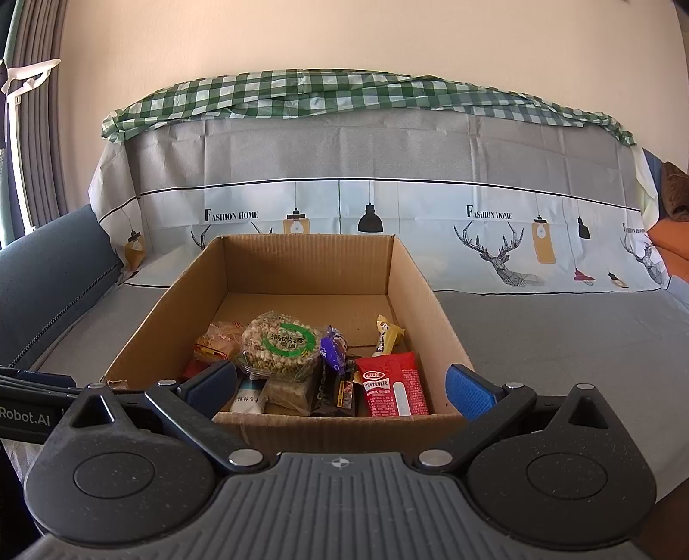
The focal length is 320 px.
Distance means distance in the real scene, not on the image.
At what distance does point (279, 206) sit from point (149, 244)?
336 mm

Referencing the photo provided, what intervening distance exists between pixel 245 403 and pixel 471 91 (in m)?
0.82

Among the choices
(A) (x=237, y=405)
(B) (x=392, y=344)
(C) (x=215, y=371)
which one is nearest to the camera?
(C) (x=215, y=371)

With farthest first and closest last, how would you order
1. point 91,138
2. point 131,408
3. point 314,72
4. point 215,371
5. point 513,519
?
point 91,138 > point 314,72 > point 215,371 > point 131,408 > point 513,519

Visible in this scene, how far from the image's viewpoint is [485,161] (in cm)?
69.3

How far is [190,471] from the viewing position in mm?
49

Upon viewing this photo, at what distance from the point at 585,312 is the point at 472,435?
64.5 cm

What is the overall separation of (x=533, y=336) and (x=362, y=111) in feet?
1.94

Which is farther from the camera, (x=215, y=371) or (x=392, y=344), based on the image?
(x=392, y=344)

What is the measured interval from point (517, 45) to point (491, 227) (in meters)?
0.63

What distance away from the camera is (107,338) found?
0.42 metres

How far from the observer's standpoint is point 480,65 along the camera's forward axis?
2.282 feet

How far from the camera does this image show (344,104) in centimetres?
64.4

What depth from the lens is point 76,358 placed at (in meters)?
0.36

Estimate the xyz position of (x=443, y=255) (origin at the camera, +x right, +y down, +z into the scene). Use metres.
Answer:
(0.232, -0.076, 0.704)

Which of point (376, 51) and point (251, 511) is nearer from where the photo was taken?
point (251, 511)

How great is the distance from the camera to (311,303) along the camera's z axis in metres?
0.50

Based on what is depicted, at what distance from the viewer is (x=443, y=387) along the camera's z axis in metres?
0.27

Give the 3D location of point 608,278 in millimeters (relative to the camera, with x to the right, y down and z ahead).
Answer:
(723, -29, 649)

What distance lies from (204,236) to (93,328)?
34.2 centimetres

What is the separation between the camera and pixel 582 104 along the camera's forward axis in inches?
28.19

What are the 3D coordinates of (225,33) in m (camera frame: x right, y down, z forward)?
(-0.333, -0.732, 0.659)
